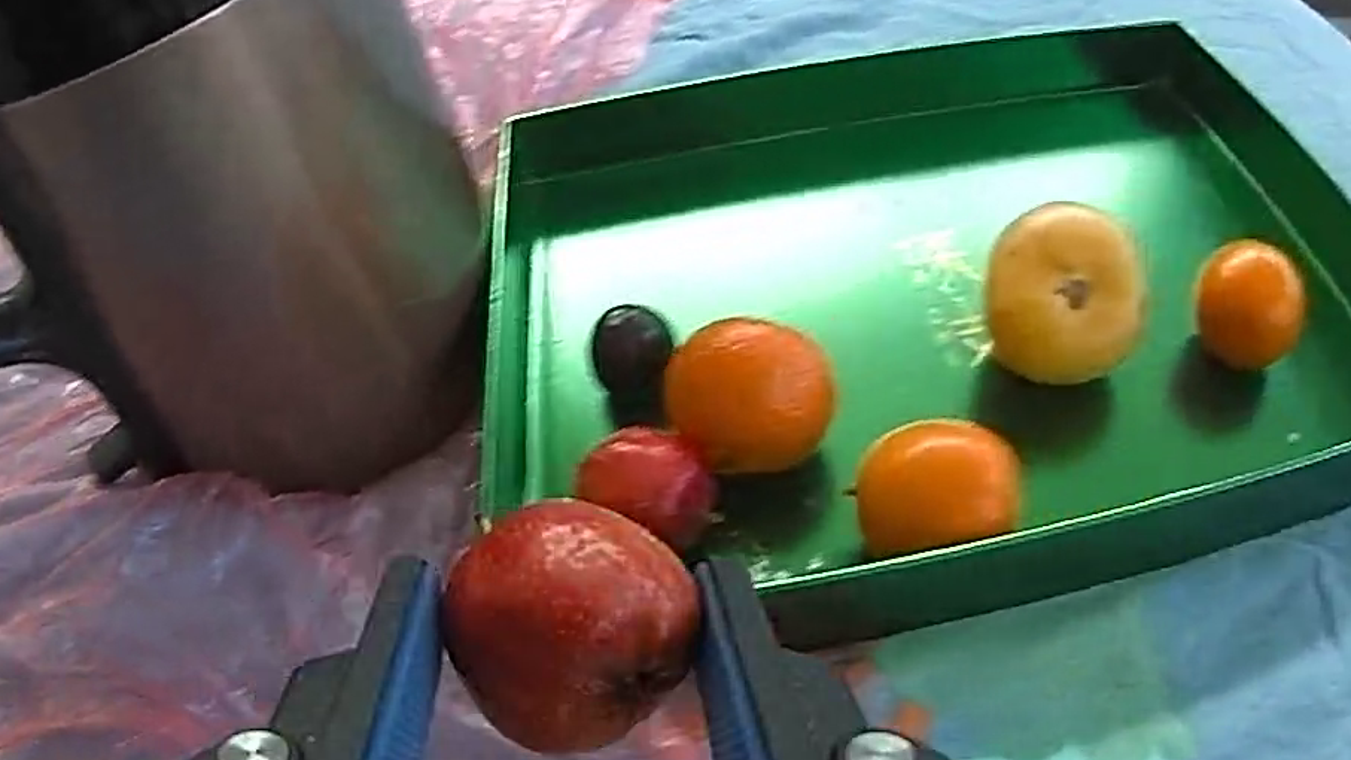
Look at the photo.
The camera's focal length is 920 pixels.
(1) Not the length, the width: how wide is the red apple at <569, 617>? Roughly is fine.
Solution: That'd be about 3 cm.
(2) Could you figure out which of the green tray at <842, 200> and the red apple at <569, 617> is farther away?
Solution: The green tray is further.
